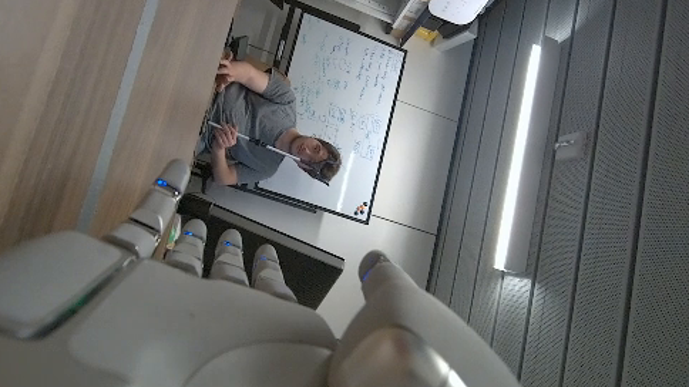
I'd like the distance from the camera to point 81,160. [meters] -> Depth: 0.181 m.
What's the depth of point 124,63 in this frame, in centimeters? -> 20.7 cm or so.
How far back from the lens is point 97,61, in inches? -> Roughly 6.9 in.
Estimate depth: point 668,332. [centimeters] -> The depth is 122.1 cm.
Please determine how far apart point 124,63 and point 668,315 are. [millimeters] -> approx 1671 mm
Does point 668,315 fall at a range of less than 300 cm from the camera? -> Yes.
